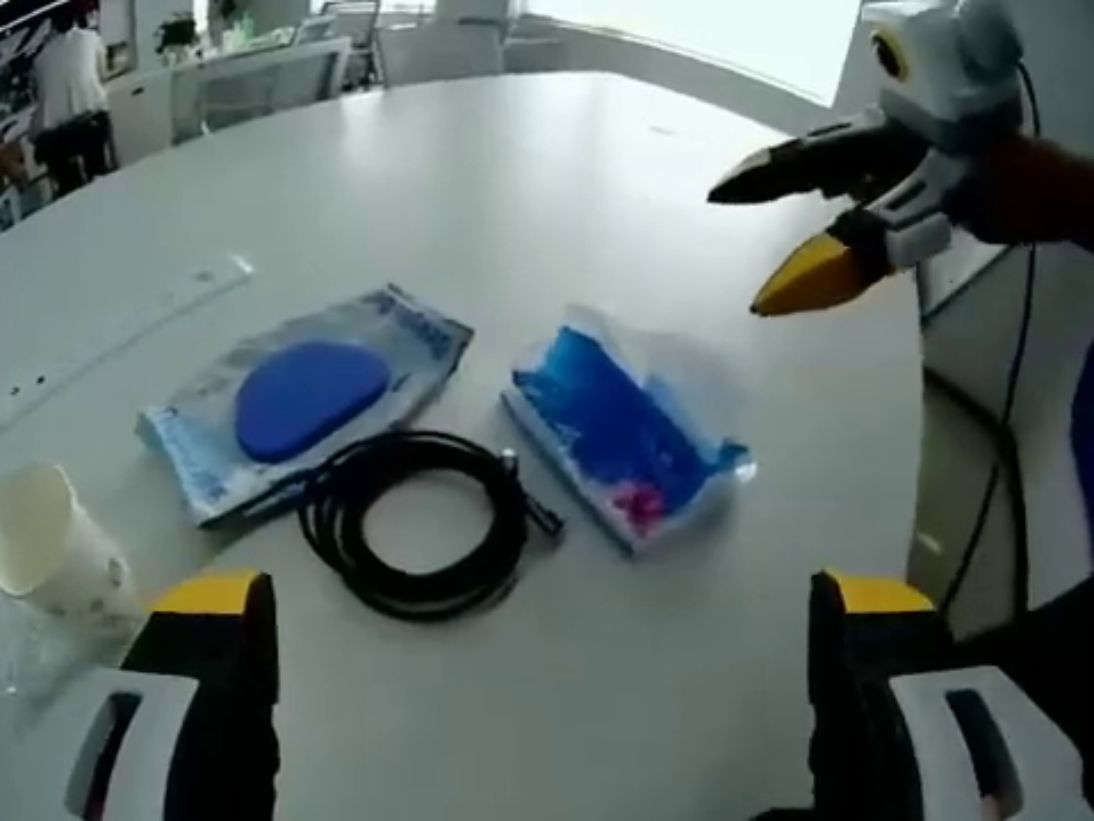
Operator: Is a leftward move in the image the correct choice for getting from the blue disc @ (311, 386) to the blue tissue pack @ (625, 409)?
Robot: no
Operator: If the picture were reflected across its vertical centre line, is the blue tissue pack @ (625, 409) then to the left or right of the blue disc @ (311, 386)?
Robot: left
